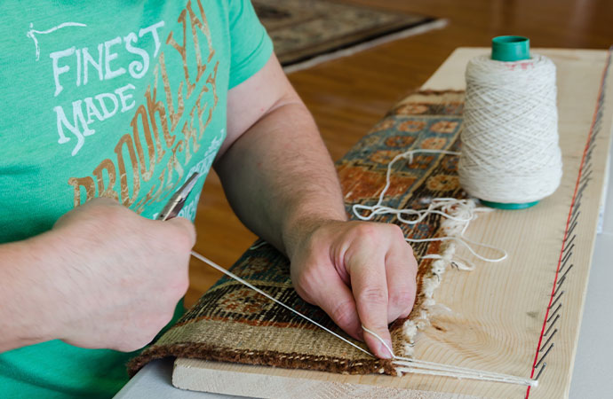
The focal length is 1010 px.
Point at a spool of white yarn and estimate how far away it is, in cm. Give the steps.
Pixel: (510, 131)
Endpoints: (508, 202), (512, 62)
Span in the image = sqrt((512 - 508)**2 + (202 - 62)**2) = 140 px
Actual span ~ 17.0 cm
Distance from the camera = focal length * actual span / span in the image = 1010 * 17.0 / 140 = 122.6 cm
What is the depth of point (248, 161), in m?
1.34
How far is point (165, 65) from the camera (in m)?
1.16
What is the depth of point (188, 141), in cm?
121.9
